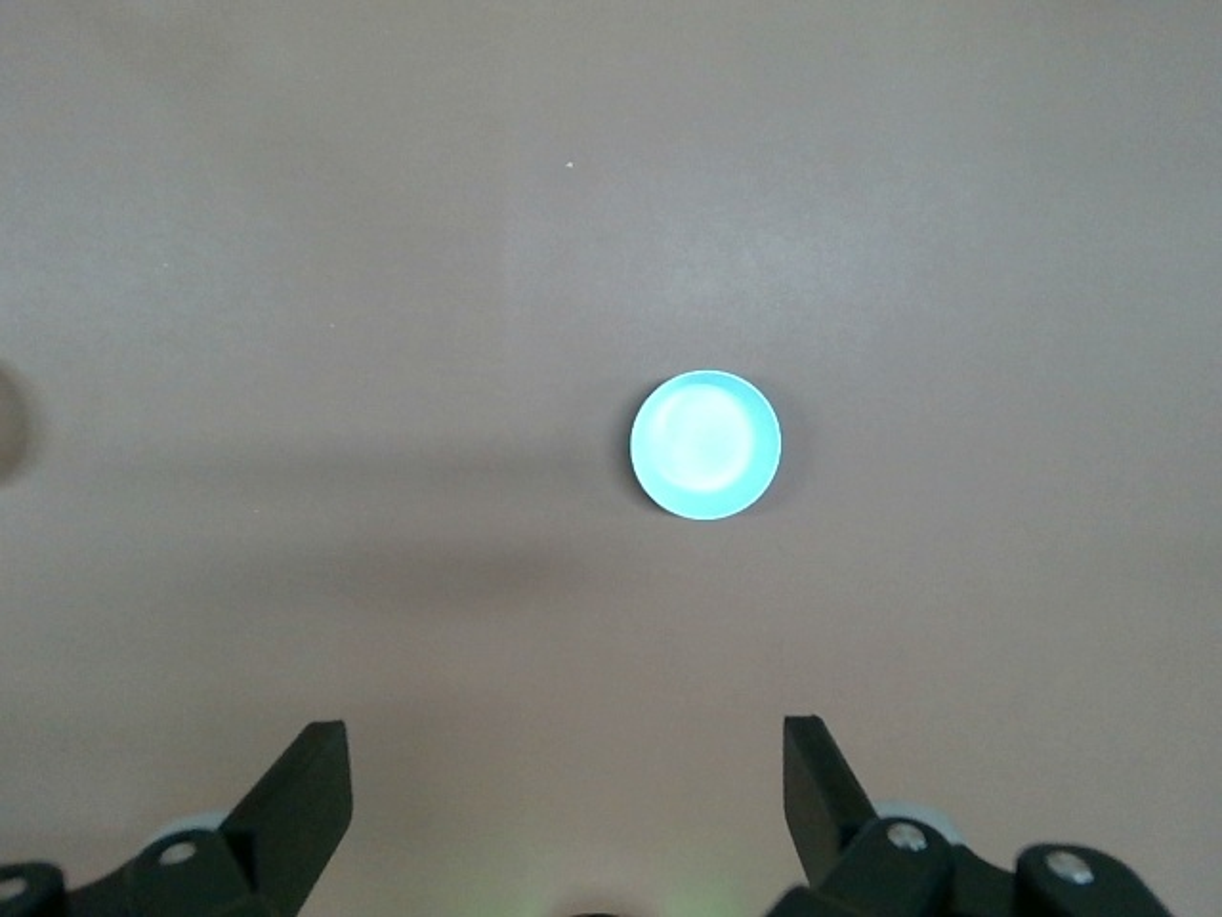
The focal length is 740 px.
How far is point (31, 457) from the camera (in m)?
0.633
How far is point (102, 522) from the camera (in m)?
0.641
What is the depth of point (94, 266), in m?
0.606
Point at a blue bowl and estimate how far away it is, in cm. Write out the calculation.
Position in the image: (705, 446)
Opposite edges: (629, 446), (781, 446)
Size in the image = 781 - 629 = 152 px
Physical size ~ 12.1 cm
Distance = focal length * physical size / size in the image = 740 * 12.1 / 152 = 58.9 cm
